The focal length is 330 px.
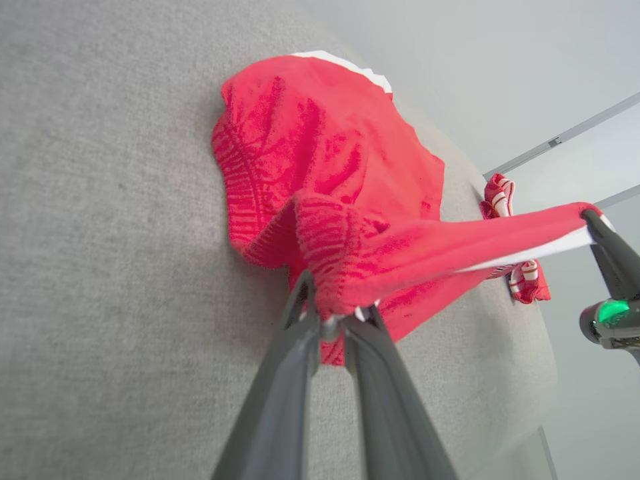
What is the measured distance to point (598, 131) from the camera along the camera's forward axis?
105.1cm

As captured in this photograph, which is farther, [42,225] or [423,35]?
[423,35]

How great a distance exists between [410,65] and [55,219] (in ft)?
2.832

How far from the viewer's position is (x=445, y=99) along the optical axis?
2.962ft

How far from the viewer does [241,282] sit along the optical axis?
0.168 meters

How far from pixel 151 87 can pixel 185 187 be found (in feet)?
0.190

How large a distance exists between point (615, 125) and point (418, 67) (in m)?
0.762

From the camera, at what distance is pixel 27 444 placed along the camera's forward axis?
0.097m

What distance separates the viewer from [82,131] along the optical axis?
0.463 ft

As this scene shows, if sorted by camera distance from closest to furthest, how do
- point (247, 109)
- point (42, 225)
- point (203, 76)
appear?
point (42, 225)
point (247, 109)
point (203, 76)

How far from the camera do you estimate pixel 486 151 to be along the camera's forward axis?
1112mm

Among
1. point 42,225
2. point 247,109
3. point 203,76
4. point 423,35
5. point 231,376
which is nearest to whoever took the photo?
point 42,225

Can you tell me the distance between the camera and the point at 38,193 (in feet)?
0.399

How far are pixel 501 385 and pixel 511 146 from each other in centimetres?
99.1

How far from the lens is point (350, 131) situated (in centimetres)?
17.9

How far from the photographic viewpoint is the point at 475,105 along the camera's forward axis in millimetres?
929

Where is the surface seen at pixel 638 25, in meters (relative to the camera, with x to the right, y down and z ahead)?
(0.781, -0.533, 0.733)

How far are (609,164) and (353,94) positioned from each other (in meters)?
1.250

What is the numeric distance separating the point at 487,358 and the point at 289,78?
1.154ft

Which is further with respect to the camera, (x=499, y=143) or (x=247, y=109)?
(x=499, y=143)

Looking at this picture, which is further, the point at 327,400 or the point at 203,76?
the point at 203,76

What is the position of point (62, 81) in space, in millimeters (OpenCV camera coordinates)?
(-110, -68, 143)

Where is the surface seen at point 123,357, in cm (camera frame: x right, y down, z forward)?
(-7.4, 4.4, 12.3)
